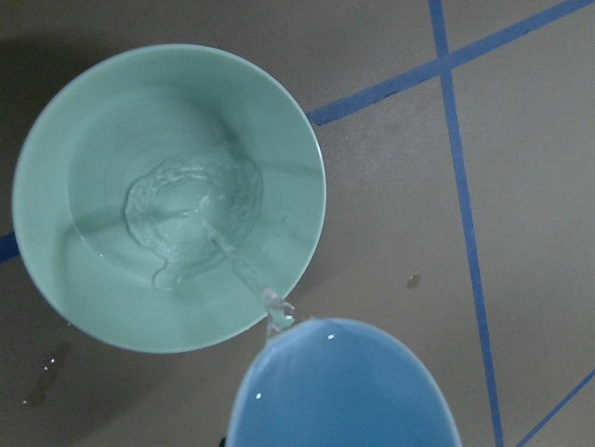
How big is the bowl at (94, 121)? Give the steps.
Physical size: about 12.0 cm
Edges: (12, 199), (325, 199)
Size in the image = 325 - 12 = 313 px
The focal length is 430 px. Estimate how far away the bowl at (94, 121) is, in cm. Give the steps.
Distance from the camera = focal length * physical size / size in the image = 430 * 12.0 / 313 = 16.5 cm
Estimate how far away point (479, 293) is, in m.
0.34
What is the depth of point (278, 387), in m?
0.15
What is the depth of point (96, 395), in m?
0.21
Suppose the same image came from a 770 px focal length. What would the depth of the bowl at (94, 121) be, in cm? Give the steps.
Distance from the camera = focal length * physical size / size in the image = 770 * 12.0 / 313 = 29.5 cm
